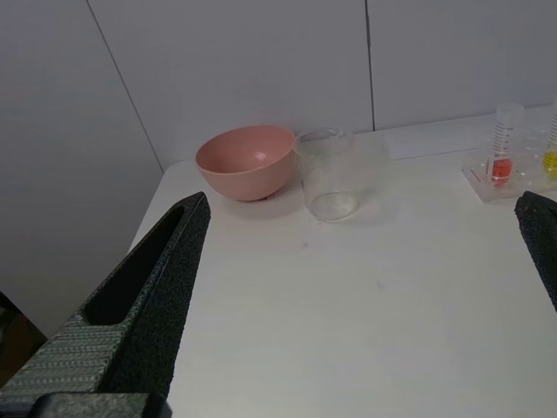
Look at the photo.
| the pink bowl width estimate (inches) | 5.6 |
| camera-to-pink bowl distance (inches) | 24.6 |
